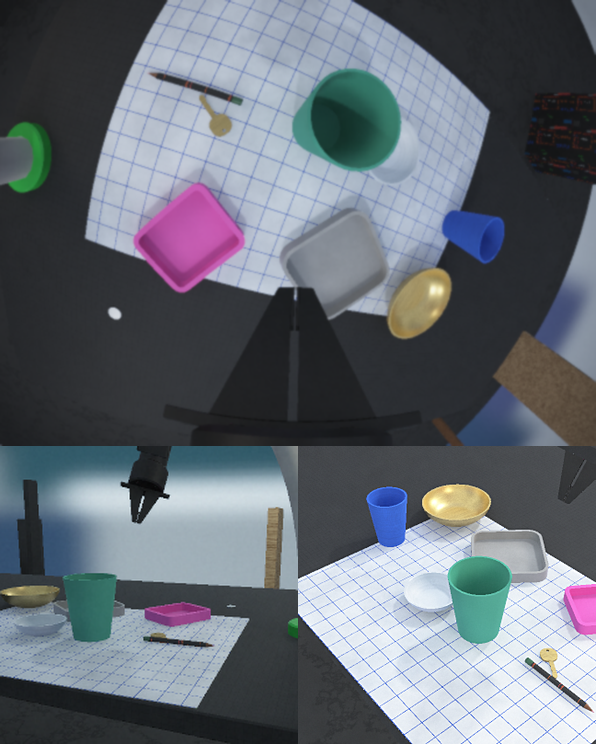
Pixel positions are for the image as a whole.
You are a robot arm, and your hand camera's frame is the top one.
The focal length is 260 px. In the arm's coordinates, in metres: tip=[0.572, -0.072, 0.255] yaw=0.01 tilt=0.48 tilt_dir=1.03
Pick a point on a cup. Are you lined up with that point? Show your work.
Cup: pixel (349, 121)
Spot straight below the gripper: (254, 207)
Offset right in the image ≈ 0.106 m
Offset up in the image ≈ 0.106 m
Image right, in the arm's axes = (cos(yaw), sin(yaw)) = (cos(0.01), sin(0.01)) = (1.000, 0.010)
Image up, in the arm's axes = (-sin(yaw), cos(yaw)) = (-0.010, 1.000)
Move = offset right × image right + offset up × image up = 0.106 × (1.000, 0.010) + 0.106 × (-0.010, 1.000) = (0.105, 0.107) m
New position = tip + move = (0.572, -0.072) + (0.105, 0.107) = (0.677, 0.035) m
Length of the move = √(0.105² + 0.107²) = 0.150 m
Lined up (within 0.02 m)? 0.150 ≥ 0.02, so no
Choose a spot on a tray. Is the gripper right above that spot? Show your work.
Tray: pixel (190, 238)
Spot straight below the gripper: (254, 207)
Offset right in the image ≈ -0.080 m
Offset up in the image ≈ -0.034 m
Image right, in the arm's axes = (cos(yaw), sin(yaw)) = (cos(0.01), sin(0.01)) = (1.000, 0.010)
Image up, in the arm's axes = (-sin(yaw), cos(yaw)) = (-0.010, 1.000)
Move = offset right × image right + offset up × image up = -0.080 × (1.000, 0.010) + (-0.034) × (-0.010, 1.000) = (-0.080, -0.035) m
New position = tip + move = (0.572, -0.072) + (-0.080, -0.035) = (0.492, -0.107) m
Length of the move = √((-0.080)² + (-0.035)²) = 0.087 m
Lined up (within 0.02 m)? 0.087 ≥ 0.02, so no
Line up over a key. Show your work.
Key: pixel (217, 120)
Spot straight below the gripper: (254, 207)
Offset right in the image ≈ -0.044 m
Offset up in the image ≈ 0.103 m
Image right, in the arm's axes = (cos(yaw), sin(yaw)) = (cos(0.01), sin(0.01)) = (1.000, 0.010)
Image up, in the arm's axes = (-sin(yaw), cos(yaw)) = (-0.010, 1.000)
Move = offset right × image right + offset up × image up = -0.044 × (1.000, 0.010) + 0.103 × (-0.010, 1.000) = (-0.045, 0.103) m
New position = tip + move = (0.572, -0.072) + (-0.045, 0.103) = (0.527, 0.031) m
Length of the move = √((-0.045)² + 0.103²) = 0.112 m
Lined up before the move (within 0.02 m)? 0.112 ≥ 0.02, so no
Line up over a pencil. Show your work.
Pencil: pixel (197, 87)
Spot straight below the gripper: (254, 207)
Offset right in the image ≈ -0.068 m
Offset up in the image ≈ 0.142 m
Image right, in the arm's axes = (cos(yaw), sin(yaw)) = (cos(0.01), sin(0.01)) = (1.000, 0.010)
Image up, in the arm's axes = (-sin(yaw), cos(yaw)) = (-0.010, 1.000)
Move = offset right × image right + offset up × image up = -0.068 × (1.000, 0.010) + 0.142 × (-0.010, 1.000) = (-0.069, 0.141) m
New position = tip + move = (0.572, -0.072) + (-0.069, 0.141) = (0.503, 0.069) m
Length of the move = √((-0.069)² + 0.141²) = 0.157 m
Lined up before the move (within 0.02 m)? 0.157 ≥ 0.02, so no
